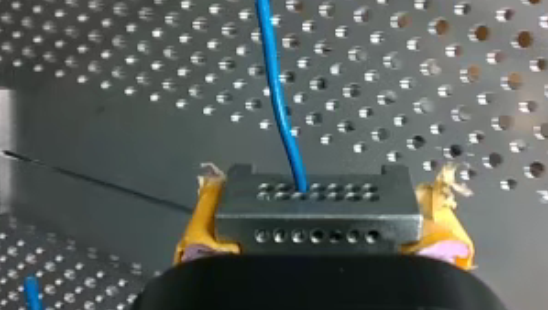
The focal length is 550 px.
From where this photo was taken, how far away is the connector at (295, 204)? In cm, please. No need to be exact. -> about 12cm
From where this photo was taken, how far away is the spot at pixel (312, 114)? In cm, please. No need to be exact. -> about 31cm
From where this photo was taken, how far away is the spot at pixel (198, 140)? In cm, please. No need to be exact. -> about 35cm
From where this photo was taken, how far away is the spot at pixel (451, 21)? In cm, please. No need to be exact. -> about 27cm
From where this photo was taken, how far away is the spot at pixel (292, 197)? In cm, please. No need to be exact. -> about 12cm
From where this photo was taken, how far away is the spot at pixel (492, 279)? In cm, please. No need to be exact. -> about 28cm
